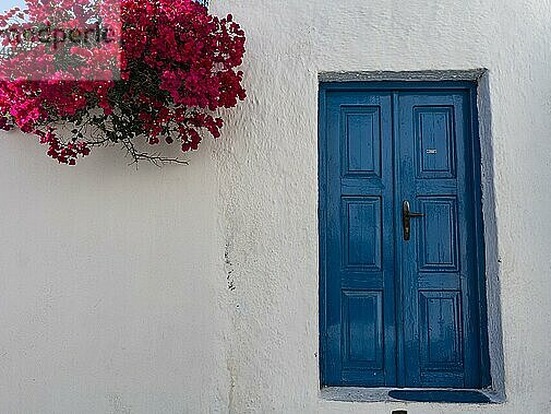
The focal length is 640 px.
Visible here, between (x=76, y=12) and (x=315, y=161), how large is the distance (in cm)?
158

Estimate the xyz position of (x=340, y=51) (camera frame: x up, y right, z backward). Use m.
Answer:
(0.95, 0.40, -3.91)

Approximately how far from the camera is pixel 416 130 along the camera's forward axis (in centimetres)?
396

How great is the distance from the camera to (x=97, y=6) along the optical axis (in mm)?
3487

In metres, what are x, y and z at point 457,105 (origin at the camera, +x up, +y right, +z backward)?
(0.63, 1.14, -3.98)

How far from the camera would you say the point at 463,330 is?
12.6ft

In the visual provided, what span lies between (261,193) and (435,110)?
1.21 meters

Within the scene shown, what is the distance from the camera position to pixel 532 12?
12.8 feet

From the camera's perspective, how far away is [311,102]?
389 centimetres

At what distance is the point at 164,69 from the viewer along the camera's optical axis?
3.44m

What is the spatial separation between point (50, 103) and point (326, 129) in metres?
1.63

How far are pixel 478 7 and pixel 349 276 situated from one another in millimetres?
1836

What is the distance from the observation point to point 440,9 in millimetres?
3927

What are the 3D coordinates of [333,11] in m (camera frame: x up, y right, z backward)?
(1.21, 0.36, -3.96)

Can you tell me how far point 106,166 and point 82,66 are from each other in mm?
740

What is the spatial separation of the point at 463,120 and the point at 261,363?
75.9 inches

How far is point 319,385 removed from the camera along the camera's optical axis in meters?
3.69

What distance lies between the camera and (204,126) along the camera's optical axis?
364cm
